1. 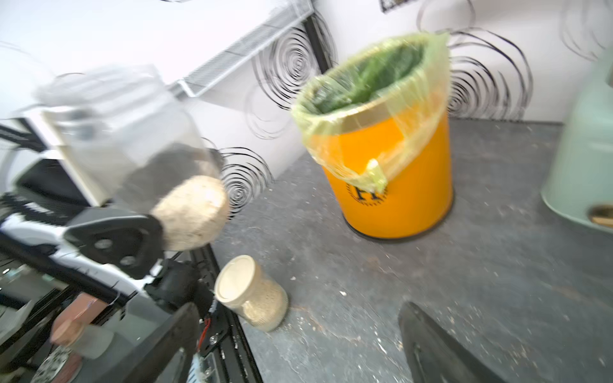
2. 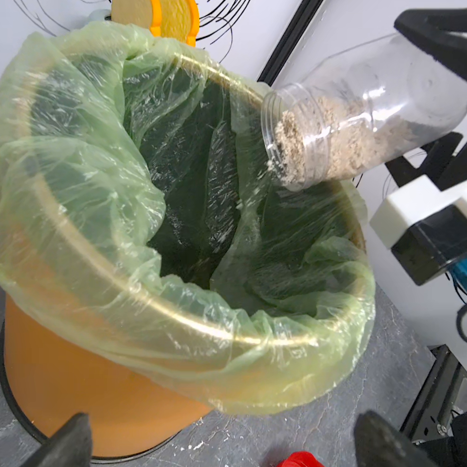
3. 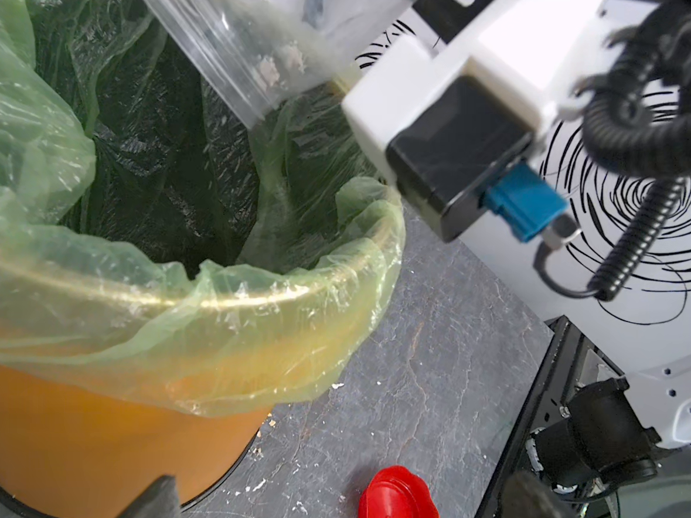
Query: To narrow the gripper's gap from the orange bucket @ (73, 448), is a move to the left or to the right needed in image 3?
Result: left
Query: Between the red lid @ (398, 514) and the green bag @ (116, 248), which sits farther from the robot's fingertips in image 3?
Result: red lid
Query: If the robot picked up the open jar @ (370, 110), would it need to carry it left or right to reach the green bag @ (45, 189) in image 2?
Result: left
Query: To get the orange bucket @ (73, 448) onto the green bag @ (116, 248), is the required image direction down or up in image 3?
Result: up
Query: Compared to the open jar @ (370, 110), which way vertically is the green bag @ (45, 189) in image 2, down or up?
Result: down
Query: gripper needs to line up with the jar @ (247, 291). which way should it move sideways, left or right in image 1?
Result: left
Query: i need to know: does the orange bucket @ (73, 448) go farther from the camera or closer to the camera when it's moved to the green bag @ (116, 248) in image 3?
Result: closer
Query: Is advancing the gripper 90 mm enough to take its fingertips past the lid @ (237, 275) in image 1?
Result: No.
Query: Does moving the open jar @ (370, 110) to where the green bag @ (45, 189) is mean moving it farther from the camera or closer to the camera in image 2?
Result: closer
